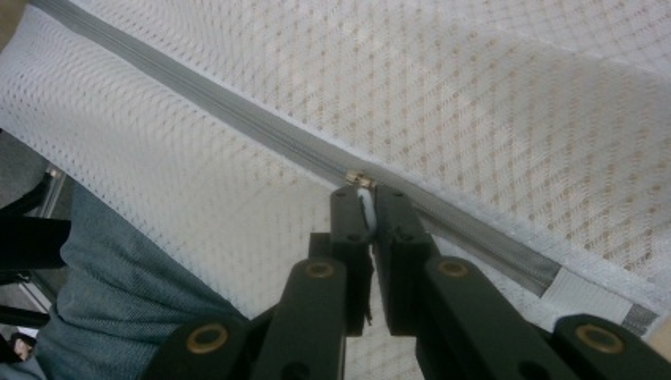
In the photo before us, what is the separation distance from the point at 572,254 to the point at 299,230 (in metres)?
0.116

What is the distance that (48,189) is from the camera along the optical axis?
1114mm

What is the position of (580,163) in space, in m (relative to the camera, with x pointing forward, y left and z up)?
(0.123, -0.088, 0.009)

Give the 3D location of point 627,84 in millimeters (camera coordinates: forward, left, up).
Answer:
(130, -112, 40)

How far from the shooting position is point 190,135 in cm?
18.8

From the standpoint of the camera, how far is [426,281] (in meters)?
0.069

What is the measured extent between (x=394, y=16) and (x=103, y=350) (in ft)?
0.964

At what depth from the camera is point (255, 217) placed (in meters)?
0.178

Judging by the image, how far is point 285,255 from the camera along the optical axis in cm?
17.3

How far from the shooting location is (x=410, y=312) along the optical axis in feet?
0.255

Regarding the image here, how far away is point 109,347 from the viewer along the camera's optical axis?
0.816 feet

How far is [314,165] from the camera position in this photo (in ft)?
0.563

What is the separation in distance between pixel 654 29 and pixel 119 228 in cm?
32.7

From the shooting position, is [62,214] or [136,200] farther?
[62,214]

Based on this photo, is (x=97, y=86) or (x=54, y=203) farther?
(x=54, y=203)

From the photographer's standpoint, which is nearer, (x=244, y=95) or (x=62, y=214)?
(x=244, y=95)

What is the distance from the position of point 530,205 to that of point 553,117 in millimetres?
38
